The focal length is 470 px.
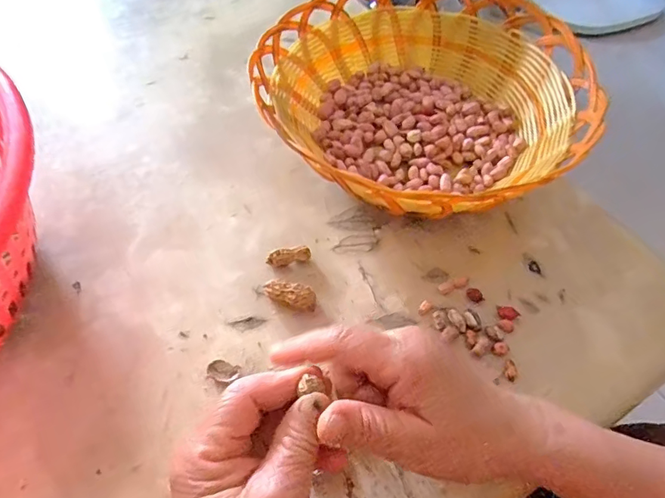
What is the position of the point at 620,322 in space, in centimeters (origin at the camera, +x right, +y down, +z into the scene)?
(21.5, 5.5, 34.9)

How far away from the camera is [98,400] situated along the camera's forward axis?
0.311m

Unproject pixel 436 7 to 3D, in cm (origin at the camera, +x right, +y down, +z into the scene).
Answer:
(9.7, -22.7, 43.8)

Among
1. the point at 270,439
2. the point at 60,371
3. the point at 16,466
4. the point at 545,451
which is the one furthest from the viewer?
the point at 60,371

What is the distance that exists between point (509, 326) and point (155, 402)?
0.250 meters

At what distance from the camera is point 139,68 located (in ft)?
1.616

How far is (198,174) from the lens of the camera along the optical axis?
1.353 feet

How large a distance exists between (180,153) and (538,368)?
345mm

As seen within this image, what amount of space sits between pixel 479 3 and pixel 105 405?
44.8cm

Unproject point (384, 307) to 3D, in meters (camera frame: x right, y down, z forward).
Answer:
(0.039, 0.044, 0.347)

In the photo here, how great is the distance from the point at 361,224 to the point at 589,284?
0.183 m

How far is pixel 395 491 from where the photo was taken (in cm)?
28.1

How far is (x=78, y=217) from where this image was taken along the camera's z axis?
1.274 ft

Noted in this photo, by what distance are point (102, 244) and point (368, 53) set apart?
0.294m

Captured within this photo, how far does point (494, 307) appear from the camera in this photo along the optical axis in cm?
34.5

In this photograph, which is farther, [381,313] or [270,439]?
[381,313]

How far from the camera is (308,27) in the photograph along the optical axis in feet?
1.346

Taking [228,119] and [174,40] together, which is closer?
[228,119]

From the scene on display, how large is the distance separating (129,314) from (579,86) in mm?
387

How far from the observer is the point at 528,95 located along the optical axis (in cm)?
40.6

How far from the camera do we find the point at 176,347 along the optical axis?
330mm

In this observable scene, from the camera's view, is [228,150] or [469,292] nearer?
[469,292]

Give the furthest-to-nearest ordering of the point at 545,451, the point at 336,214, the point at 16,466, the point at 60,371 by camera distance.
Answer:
1. the point at 336,214
2. the point at 60,371
3. the point at 16,466
4. the point at 545,451
